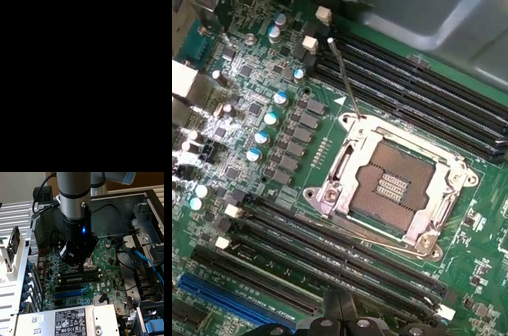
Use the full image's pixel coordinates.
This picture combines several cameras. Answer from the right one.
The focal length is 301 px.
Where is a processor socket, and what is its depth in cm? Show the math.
Pixel: (396, 186)
Edges: (334, 161), (447, 215)
Size in pixels = sqrt((447 - 334)^2 + (215 - 161)^2) = 125 px
Physical size: about 8.4 cm
Distance from the camera = focal length * physical size / size in pixels = 301 * 8.4 / 125 = 20.2 cm
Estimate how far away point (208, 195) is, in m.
0.204
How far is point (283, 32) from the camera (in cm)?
20.5
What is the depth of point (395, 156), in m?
0.202
